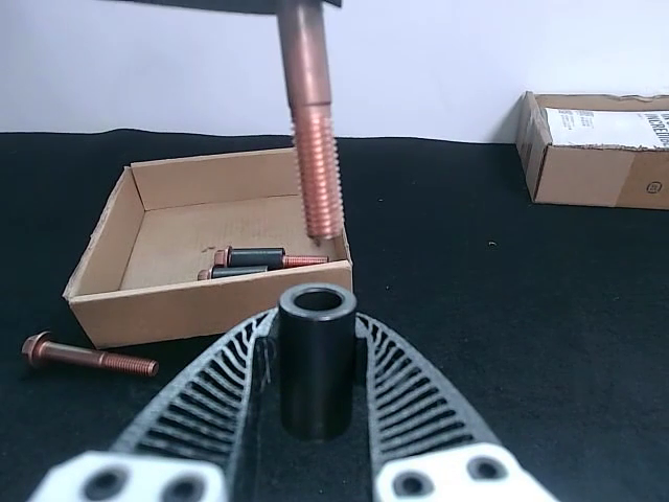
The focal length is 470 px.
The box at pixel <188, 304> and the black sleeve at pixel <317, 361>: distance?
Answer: 16.6 centimetres
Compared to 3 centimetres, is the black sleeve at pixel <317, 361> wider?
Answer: no
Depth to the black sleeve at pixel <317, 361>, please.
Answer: 11.7 centimetres
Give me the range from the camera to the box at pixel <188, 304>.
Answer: 26.5 centimetres
